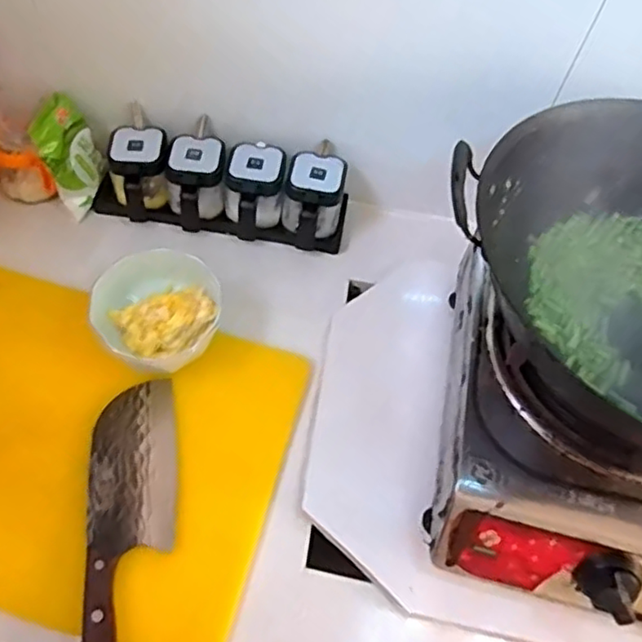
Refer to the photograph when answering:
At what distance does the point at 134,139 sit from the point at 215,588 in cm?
53.2

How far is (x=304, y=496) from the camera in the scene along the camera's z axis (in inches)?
26.04

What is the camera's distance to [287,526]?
2.145 feet

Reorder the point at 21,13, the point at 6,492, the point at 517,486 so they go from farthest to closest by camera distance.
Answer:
the point at 21,13 > the point at 6,492 > the point at 517,486

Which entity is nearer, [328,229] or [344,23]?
[344,23]

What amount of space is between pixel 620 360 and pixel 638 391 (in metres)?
0.030

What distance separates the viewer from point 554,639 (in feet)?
2.071

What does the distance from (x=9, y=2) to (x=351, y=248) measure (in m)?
0.506

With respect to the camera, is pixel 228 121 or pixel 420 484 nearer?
pixel 420 484

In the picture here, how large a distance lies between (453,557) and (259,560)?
0.180m

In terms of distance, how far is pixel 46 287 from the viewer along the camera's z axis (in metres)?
0.759

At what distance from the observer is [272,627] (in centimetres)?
61.3

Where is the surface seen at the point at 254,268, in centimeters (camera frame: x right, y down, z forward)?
(-8.6, -6.7, 82.3)

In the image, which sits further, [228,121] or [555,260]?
[228,121]

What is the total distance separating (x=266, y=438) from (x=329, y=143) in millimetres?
376

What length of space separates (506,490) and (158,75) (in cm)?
62.5

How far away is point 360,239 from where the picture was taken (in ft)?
2.784

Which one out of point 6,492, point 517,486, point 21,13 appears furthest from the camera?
point 21,13

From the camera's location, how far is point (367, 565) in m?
0.644

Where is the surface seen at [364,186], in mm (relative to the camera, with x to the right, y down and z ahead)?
(58, -181, 860)

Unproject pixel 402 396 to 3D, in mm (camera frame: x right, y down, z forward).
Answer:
(89, 82, 733)

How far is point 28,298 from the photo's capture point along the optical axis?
2.469ft

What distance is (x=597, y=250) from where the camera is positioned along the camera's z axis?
2.199 feet
